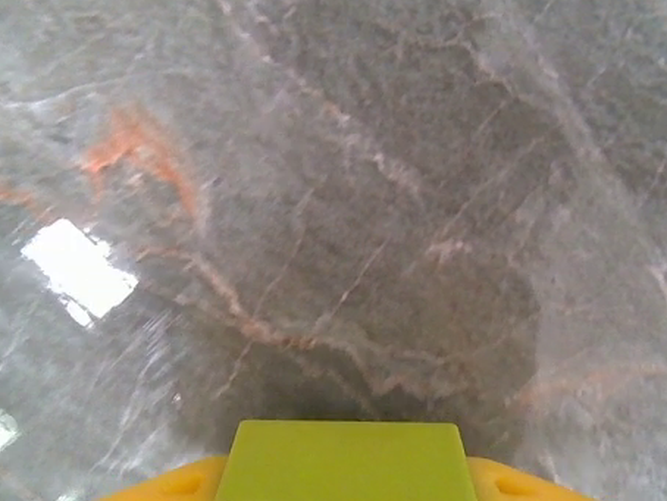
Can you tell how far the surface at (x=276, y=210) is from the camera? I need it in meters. Roughly 0.085 meters.
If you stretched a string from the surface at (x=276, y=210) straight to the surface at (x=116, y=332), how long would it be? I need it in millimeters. Around 33 millimeters, point to point.
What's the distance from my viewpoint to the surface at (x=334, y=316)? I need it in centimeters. Close to 9.0 centimeters.
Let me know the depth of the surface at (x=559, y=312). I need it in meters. Close to 0.088 meters.
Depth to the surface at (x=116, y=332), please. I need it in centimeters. Looks like 9.3 centimeters.
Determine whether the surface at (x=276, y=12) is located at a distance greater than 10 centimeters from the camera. no
